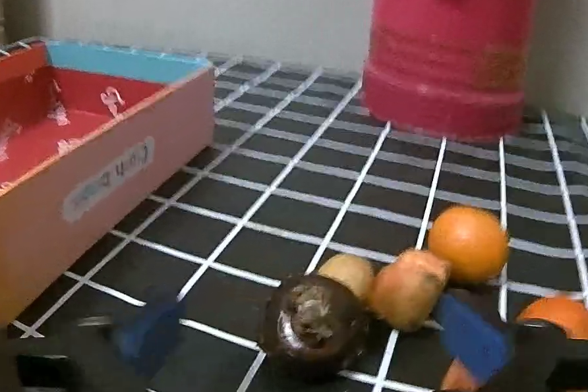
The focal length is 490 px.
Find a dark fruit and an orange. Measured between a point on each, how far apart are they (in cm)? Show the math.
Dark fruit: pixel (314, 325), depth ~ 16.7 cm
Orange: pixel (469, 238), depth ~ 21.1 cm
Gap across the image ~ 7.4 cm
Depth gap = 21.1 - 16.7 = 4.4 cm
Straight-line distance = sqrt(gap across the image**2 + depth gap**2) = sqrt(7.4**2 + 4.4**2) = 8.6 cm
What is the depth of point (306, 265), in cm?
23.6
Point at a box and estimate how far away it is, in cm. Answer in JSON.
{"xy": [22, 158], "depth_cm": 30.0}
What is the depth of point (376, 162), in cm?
33.9
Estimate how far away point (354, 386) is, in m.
0.173
